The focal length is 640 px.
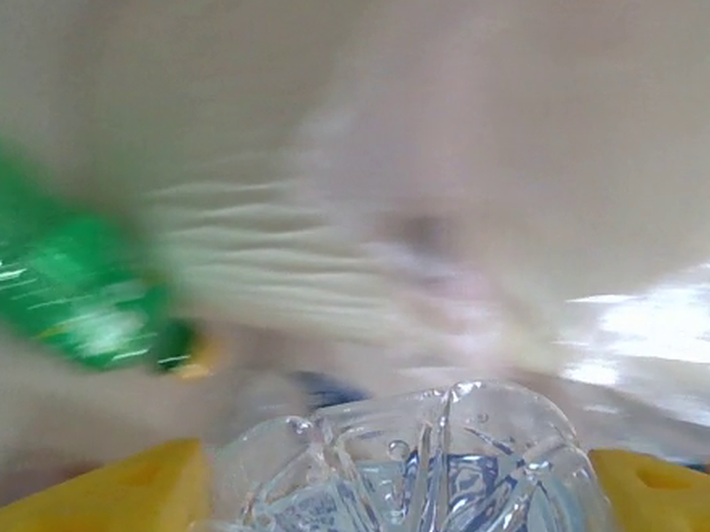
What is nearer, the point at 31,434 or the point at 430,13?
the point at 430,13

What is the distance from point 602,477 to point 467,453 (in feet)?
0.065

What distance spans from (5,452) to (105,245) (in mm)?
108

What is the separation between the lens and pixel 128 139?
0.957 ft

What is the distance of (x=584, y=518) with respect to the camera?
0.275 feet

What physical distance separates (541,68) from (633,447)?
15.4cm

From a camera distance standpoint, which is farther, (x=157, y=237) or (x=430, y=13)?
(x=157, y=237)

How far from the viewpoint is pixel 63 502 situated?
3.06 inches

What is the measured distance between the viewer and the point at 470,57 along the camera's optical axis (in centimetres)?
15.9

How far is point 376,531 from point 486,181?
0.105 m

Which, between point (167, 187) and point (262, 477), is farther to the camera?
point (167, 187)

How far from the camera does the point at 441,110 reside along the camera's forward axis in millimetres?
163

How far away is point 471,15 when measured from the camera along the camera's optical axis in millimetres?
157

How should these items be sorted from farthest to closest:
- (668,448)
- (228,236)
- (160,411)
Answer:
1. (160,411)
2. (228,236)
3. (668,448)

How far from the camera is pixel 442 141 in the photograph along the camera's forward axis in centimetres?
16.5

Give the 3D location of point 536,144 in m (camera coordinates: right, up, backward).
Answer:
(0.046, 0.031, -0.155)

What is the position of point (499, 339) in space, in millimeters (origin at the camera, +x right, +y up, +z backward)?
(46, -23, -200)

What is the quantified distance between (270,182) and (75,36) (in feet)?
0.501

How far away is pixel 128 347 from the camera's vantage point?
11.03 inches

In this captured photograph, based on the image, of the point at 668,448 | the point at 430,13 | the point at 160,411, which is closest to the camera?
the point at 430,13

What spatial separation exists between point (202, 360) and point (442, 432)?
261 millimetres

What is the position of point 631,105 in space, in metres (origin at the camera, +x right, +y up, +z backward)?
(0.066, 0.038, -0.145)

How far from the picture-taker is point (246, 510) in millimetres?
81
